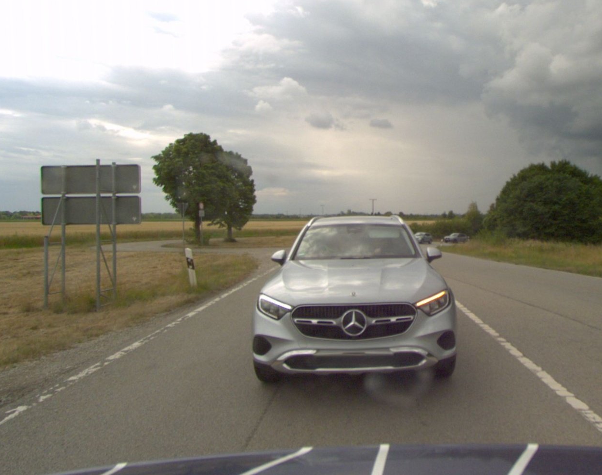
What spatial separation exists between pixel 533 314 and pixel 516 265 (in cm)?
1139

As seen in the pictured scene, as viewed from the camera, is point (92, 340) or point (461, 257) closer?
point (92, 340)

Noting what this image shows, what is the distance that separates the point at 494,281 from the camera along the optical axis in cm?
1169

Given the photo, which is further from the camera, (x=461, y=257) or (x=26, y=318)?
(x=461, y=257)

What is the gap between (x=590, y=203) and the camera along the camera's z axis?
31.8 m

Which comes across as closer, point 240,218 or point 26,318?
point 26,318

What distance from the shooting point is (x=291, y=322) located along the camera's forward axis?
143 inches

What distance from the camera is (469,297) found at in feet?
30.0

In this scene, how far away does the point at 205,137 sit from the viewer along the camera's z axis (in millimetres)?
34555

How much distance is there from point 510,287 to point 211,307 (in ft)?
23.8

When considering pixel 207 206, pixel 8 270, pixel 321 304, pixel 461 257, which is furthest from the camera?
pixel 207 206

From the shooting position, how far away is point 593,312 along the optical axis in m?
7.20

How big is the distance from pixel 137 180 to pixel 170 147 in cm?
2565

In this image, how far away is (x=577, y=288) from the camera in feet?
33.1

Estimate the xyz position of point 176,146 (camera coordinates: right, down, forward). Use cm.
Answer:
(-826, -636, 3273)

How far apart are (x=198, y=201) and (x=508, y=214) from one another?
25.1 meters

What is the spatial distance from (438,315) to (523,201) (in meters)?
34.6

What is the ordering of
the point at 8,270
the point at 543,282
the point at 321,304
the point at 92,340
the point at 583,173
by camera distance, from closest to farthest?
1. the point at 321,304
2. the point at 92,340
3. the point at 543,282
4. the point at 8,270
5. the point at 583,173

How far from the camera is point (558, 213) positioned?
31456 mm

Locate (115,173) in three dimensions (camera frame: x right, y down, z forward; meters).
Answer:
(-3.65, -1.32, 9.86)

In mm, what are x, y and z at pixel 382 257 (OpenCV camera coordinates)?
(1120, 275, 5745)

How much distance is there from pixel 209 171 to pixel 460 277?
24444 mm

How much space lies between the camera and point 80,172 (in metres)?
10.0
